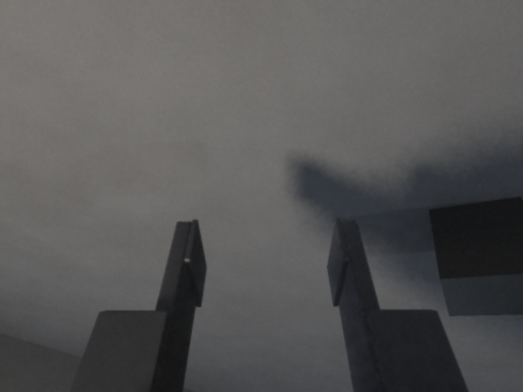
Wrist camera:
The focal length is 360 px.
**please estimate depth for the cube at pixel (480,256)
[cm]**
13.0 centimeters

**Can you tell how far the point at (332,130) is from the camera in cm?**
12.8 centimeters

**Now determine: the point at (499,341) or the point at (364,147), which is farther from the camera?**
the point at (499,341)

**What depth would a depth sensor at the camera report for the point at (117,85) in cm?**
12.9 centimeters

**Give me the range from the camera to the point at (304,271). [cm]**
20.9 centimeters

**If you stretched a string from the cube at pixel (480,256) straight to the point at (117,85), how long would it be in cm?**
14.4 centimeters

